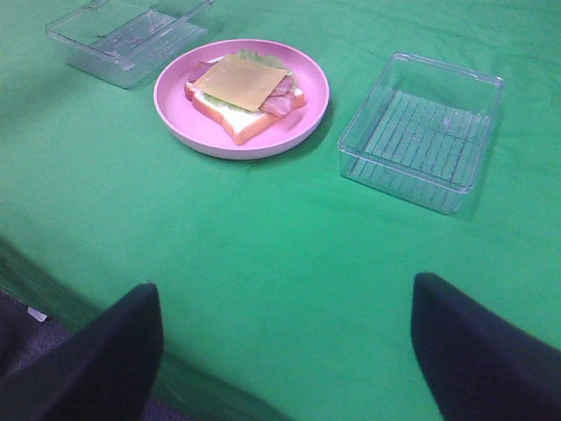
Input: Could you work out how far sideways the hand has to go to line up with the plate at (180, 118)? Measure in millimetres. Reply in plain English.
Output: The side offset from the fingertips to the plate at (180, 118) works out to 108 mm to the left.
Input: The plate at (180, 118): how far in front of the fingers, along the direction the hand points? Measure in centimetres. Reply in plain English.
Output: The approach-axis offset between the TCP and the plate at (180, 118) is 41.1 cm.
